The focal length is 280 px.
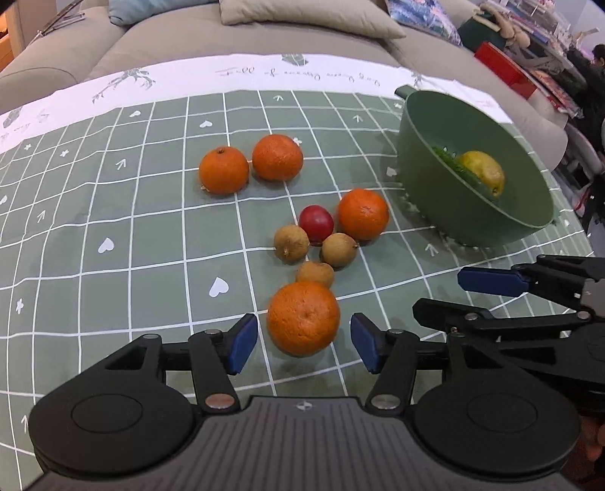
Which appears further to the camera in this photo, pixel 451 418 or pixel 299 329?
pixel 299 329

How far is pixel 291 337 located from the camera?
0.156 m

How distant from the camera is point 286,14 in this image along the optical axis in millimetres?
455

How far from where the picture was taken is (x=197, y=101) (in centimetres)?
30.3

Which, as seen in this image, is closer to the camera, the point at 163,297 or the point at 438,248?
the point at 163,297

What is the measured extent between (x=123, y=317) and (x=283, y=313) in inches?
4.68

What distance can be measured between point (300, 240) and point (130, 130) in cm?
24.8

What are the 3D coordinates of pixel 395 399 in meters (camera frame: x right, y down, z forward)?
(0.023, 0.037, 0.061)

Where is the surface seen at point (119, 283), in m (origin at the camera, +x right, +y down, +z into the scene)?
(-0.140, 0.024, 0.180)

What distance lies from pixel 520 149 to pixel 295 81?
0.326 meters

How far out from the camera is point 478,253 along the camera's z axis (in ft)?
0.830

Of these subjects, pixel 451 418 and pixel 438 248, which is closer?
pixel 451 418

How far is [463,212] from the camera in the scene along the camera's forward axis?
197 mm

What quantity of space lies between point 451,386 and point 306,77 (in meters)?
0.439

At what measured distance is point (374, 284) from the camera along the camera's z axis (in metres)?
0.217

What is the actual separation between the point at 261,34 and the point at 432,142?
418 mm

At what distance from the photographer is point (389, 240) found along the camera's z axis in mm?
241

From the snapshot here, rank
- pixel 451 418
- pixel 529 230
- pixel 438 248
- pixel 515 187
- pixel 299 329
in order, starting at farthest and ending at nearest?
pixel 515 187 > pixel 438 248 > pixel 529 230 > pixel 299 329 > pixel 451 418

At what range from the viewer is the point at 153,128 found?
0.267m

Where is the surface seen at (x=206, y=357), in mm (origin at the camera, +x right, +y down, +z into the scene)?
(-31, 34, 82)

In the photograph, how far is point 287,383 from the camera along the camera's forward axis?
170 mm

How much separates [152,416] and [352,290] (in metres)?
0.178

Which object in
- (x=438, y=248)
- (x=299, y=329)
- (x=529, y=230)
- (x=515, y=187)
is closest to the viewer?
(x=299, y=329)
